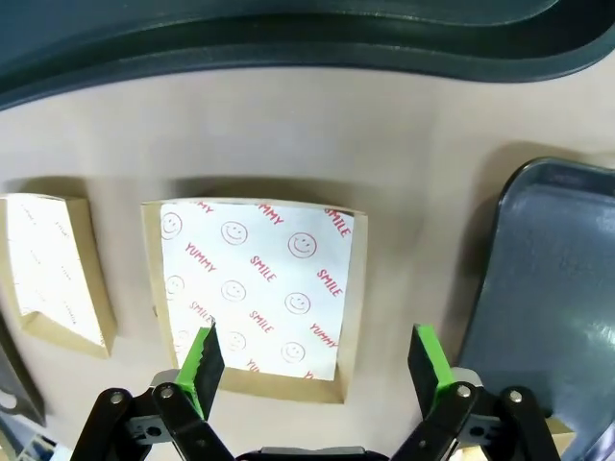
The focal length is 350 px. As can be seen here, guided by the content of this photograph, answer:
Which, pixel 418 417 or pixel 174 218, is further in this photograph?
pixel 418 417

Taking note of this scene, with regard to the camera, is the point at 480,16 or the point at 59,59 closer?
the point at 480,16

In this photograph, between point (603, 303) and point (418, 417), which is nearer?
point (603, 303)

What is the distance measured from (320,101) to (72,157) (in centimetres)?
19.0

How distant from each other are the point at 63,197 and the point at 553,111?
0.342 metres

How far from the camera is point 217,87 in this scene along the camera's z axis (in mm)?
191

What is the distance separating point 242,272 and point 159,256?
0.185 ft

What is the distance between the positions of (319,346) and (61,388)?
1.163 ft

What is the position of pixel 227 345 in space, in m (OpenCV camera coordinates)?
(-0.063, 0.083, 0.257)

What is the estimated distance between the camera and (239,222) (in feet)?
0.708

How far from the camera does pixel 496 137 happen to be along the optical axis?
0.594 ft

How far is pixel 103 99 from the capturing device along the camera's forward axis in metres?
0.199

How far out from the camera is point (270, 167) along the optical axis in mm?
205

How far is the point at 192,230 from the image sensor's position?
218mm

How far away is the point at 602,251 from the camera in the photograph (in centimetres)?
19.0

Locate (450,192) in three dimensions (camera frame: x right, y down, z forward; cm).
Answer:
(8.5, -2.8, 19.7)

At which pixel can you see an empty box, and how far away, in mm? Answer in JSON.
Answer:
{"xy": [352, 288], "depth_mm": 223}

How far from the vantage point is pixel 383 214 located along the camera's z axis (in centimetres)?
20.7
